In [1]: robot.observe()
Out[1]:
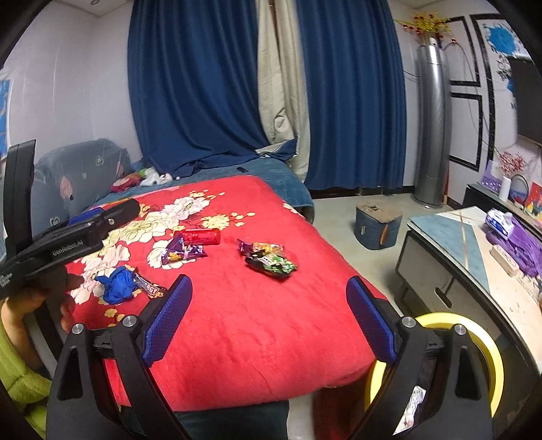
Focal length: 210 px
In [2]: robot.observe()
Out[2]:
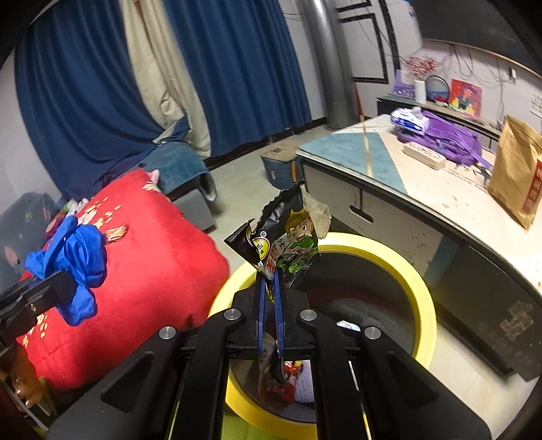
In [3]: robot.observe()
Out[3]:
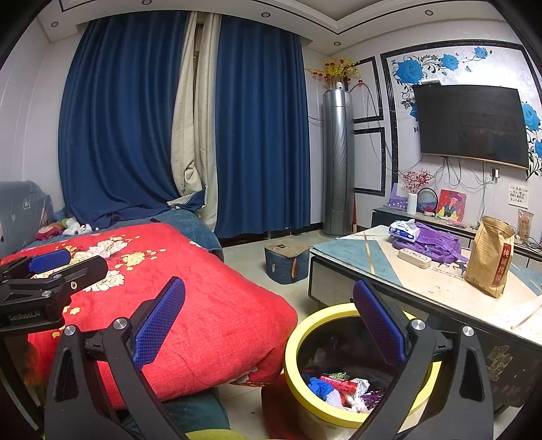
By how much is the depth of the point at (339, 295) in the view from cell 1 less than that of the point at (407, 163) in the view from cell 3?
1539 millimeters
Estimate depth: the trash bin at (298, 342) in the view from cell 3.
301 millimeters
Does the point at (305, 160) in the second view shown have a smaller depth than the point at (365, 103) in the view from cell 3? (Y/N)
Y
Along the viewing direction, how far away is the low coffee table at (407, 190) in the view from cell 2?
451 millimeters
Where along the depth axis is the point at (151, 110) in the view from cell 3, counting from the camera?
1455 millimeters
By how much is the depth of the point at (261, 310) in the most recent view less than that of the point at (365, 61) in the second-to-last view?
1187 millimeters
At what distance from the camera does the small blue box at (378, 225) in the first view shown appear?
1166 millimeters
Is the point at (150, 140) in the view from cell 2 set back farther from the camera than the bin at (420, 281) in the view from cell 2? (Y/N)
Y
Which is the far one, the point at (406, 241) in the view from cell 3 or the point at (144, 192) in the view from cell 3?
the point at (144, 192) in the view from cell 3
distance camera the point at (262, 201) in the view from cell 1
550 millimeters
